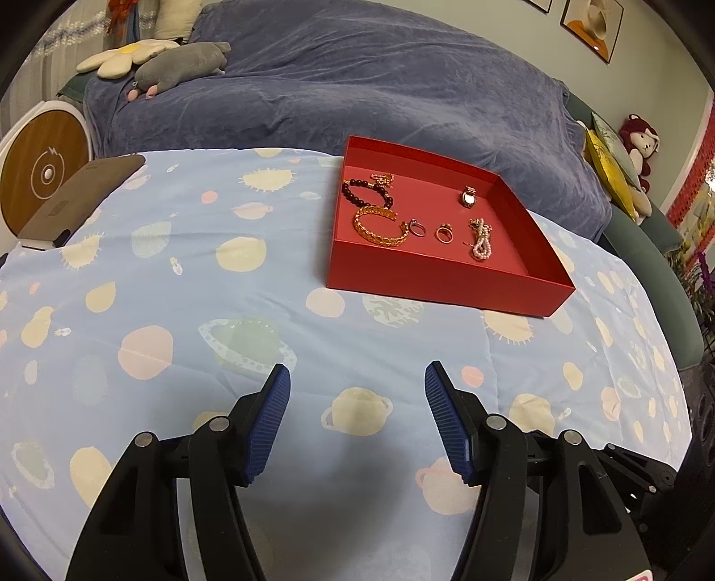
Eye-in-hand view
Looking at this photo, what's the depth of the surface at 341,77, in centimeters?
82.5 cm
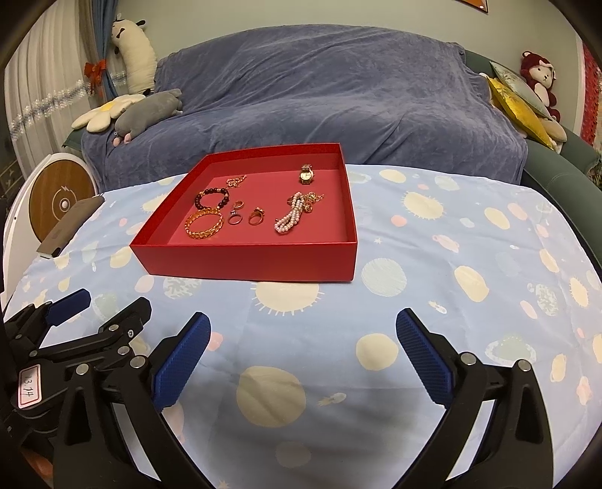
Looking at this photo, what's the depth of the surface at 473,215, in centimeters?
27.8 cm
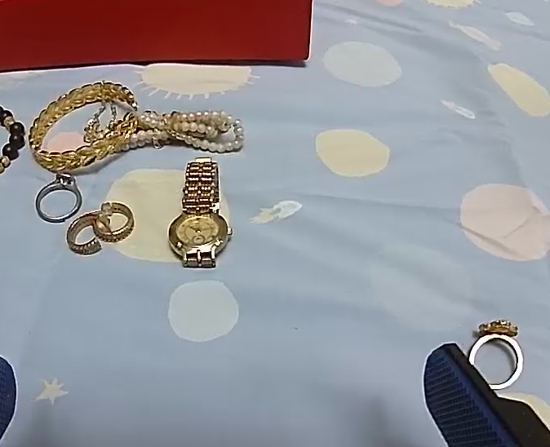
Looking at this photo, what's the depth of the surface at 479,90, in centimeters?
27.1 cm
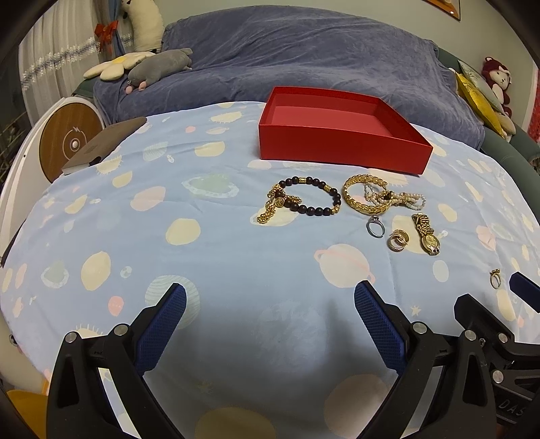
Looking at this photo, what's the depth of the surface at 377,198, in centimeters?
21.4 cm
